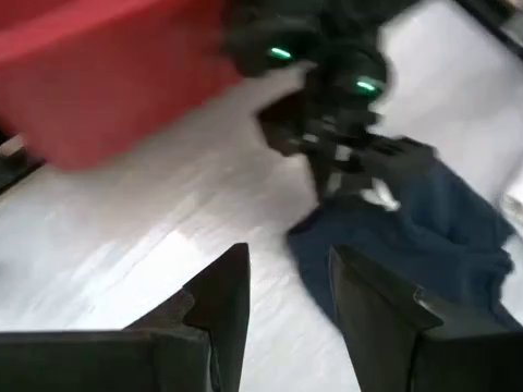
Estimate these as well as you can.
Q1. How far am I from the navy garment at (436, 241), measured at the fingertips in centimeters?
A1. 38.3

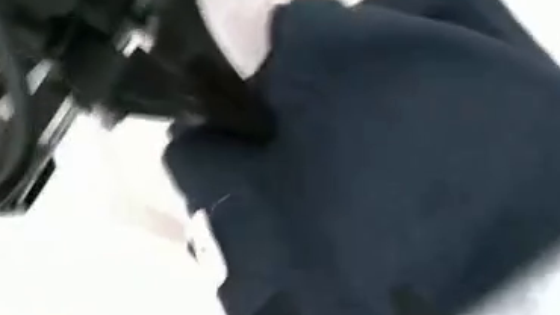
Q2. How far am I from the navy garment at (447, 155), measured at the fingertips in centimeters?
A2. 11.7

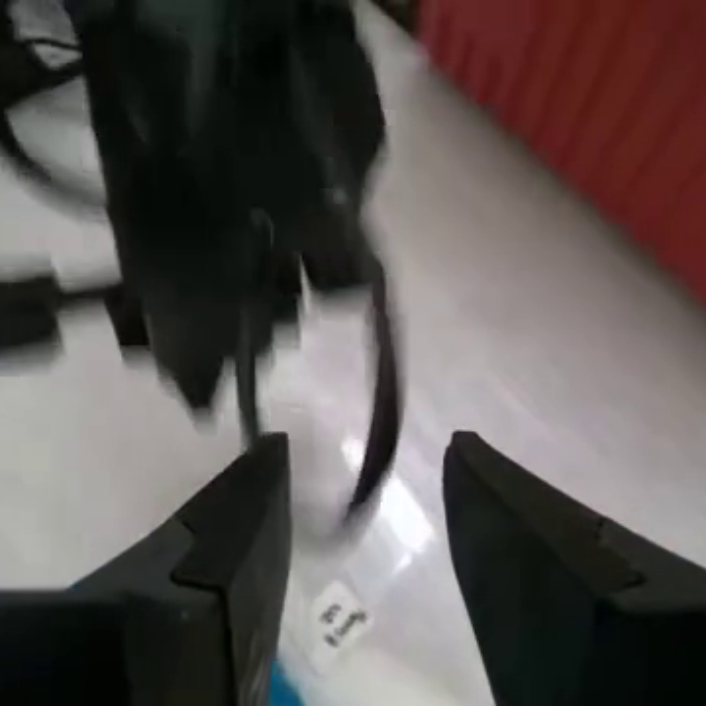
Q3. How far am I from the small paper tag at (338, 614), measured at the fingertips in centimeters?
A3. 35.5

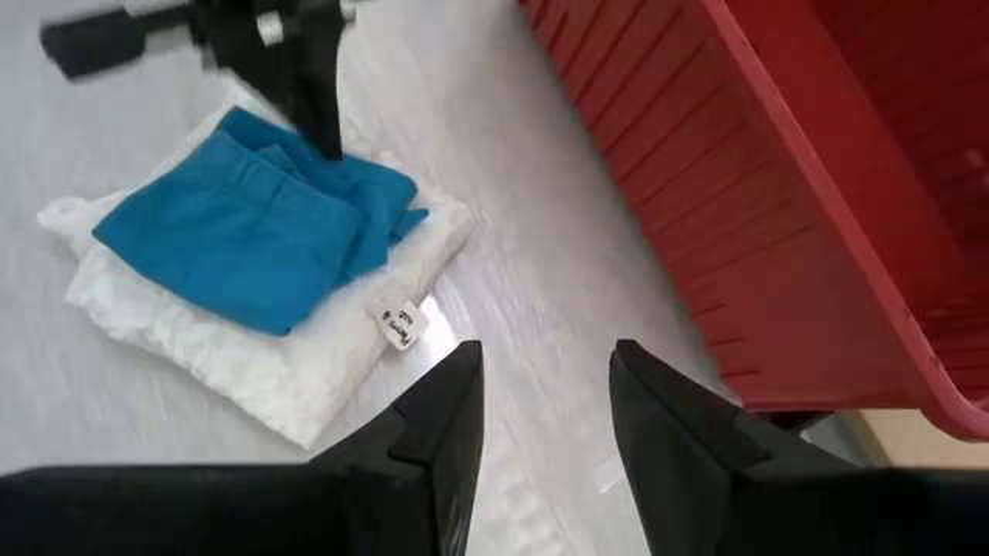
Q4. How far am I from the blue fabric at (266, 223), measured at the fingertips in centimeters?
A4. 33.4

